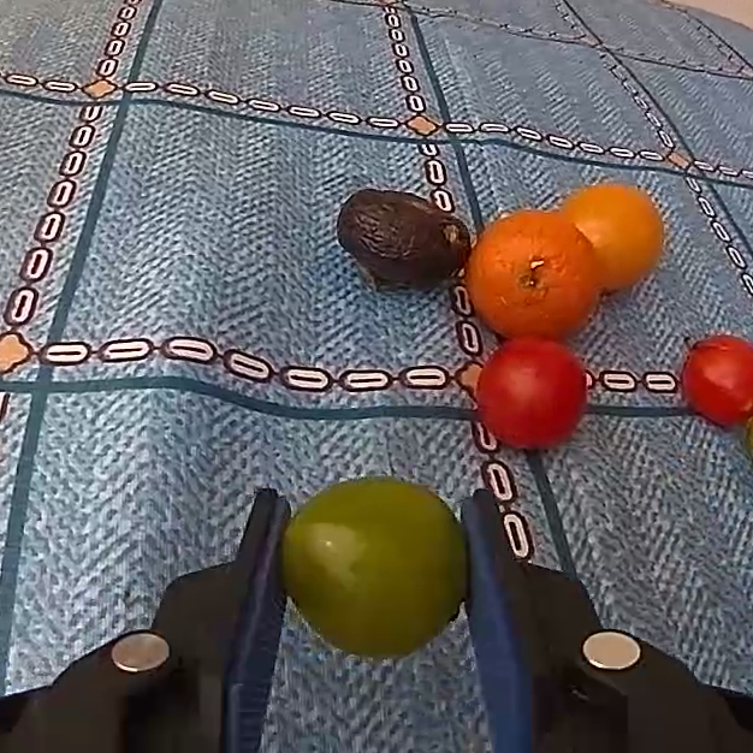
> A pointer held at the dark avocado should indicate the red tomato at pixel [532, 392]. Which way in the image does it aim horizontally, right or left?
right
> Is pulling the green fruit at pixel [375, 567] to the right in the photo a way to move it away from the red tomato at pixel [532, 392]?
no
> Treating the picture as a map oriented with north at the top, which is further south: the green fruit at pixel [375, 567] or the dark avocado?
the green fruit
